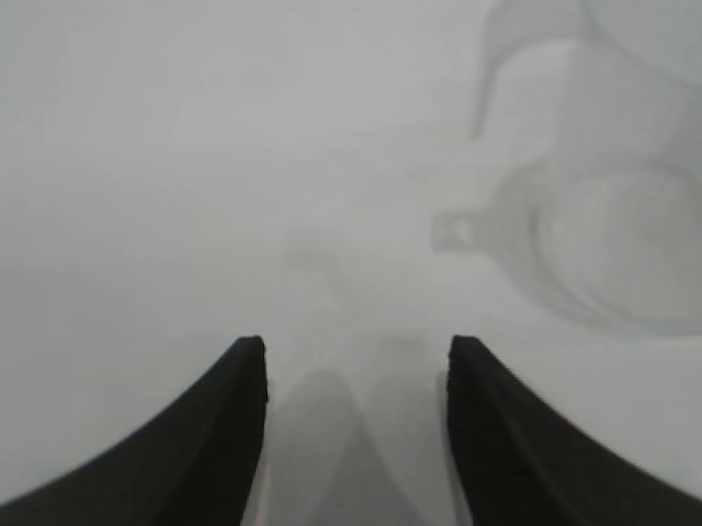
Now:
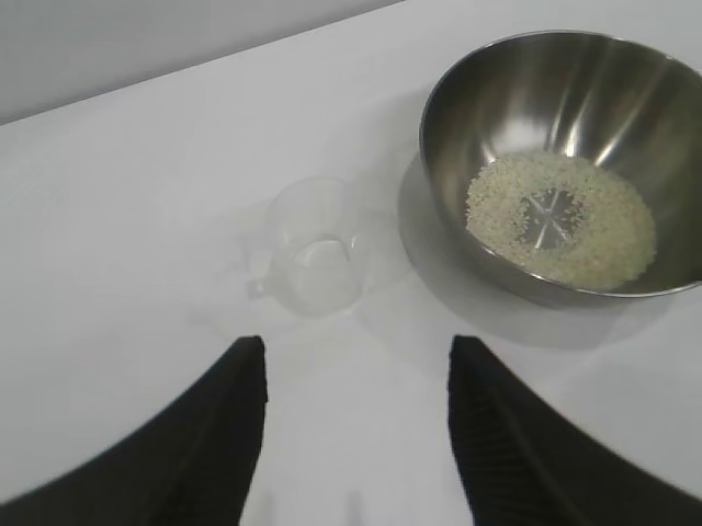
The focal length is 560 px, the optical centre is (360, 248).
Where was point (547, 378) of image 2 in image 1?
out of view
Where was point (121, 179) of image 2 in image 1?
[266, 18]
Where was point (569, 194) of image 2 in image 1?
out of view
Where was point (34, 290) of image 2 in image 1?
[51, 144]
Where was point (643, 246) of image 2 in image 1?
out of view
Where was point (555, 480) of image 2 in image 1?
on the gripper
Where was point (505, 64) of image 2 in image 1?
out of view
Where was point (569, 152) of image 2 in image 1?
out of view
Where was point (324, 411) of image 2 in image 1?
out of view
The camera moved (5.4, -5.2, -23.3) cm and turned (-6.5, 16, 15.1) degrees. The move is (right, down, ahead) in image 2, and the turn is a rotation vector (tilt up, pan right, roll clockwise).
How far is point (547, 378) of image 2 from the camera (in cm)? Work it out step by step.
Match in image 1: out of view, so can't triangulate
Depth by eye: about 36.4 cm
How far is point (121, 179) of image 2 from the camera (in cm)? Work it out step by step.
Match in image 1: (266, 18)
Lens distortion: small
With the camera's turn undone = (266, 18) rotated by (6.5, -16, -15.1) degrees = (4, -30)
Shift in y = -30 - 179 = -209 px
Pixels from centre = -30 - 248 = -278 px
Depth = (focal length * move down - pixels from centre * move ahead) / shift = (560 * (-5.2) - (-278) * (-23.3)) / (-209) = (-2912 - 6477.4) / (-209) = -9389.4 / (-209) = 44.9 cm
